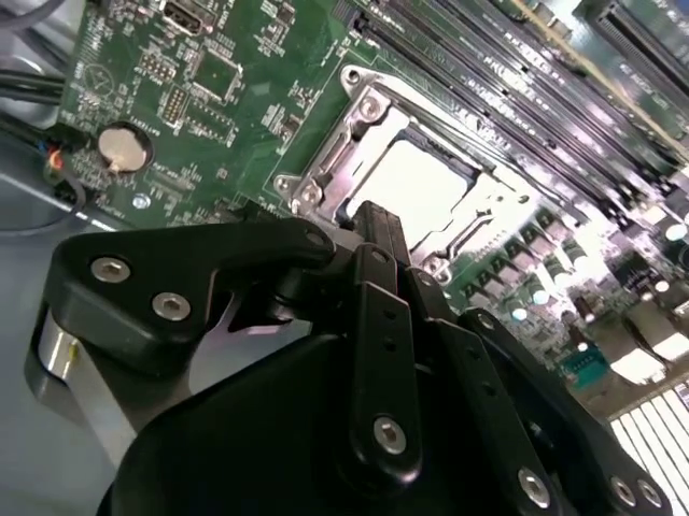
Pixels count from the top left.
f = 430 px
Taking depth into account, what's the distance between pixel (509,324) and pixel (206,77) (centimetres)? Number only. 19.8
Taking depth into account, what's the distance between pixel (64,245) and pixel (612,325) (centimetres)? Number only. 25.2
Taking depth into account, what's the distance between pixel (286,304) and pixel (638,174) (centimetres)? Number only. 16.5
